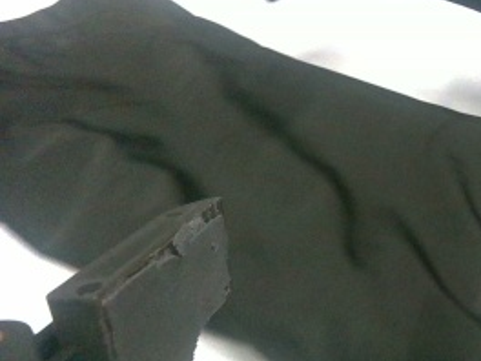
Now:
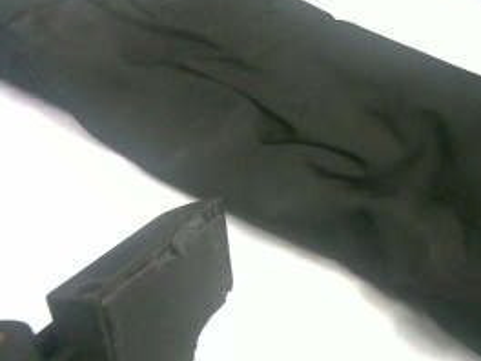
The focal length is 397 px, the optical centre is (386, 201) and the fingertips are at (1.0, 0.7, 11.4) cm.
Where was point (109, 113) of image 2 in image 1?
out of view
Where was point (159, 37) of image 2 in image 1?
[54, 92]
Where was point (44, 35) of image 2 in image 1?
out of view
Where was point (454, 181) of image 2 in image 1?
[370, 234]
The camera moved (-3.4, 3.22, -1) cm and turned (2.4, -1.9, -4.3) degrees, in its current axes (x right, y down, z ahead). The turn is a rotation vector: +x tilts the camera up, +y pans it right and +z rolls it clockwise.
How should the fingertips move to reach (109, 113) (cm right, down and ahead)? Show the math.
In image 1: out of view, so can't triangulate
Depth ≈ 18.5 cm
Right of the camera ≈ -13.1 cm
Down from the camera ≈ -4.1 cm
From the fingertips = (right, down, depth) - fingertips = (-13.1, -4.1, 18.5) - (1.0, 0.7, 11.4) = (-14.1, -4.8, 7.1) cm
Between the fingers? no
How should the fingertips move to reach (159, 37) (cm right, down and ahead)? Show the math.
In image 1: (54, 92)
Lens distortion: small
With the camera's turn undone = (54, 92) rotated by (-2.4, 1.9, 4.3) degrees = (87, 89)
Disparity in x = 87 - 159 = -72 px
Pixels from centre = 87 - 386 = -299 px
Depth = (focal length · move right - pixels from centre · move ahead) / disparity = (397 · (-3.4) - (-299) · (-1)) / (-72) = (-1349.8 - 299) / (-72) = -1648.8 / (-72) = 22.9 cm
Right of the camera ≈ -13.3 cm
Down from the camera ≈ -9.5 cm
From the fingertips = (right, down, depth) - fingertips = (-13.3, -9.5, 22.9) - (1.0, 0.7, 11.4) = (-14.3, -10.2, 11.5) cm
Between the fingers? no
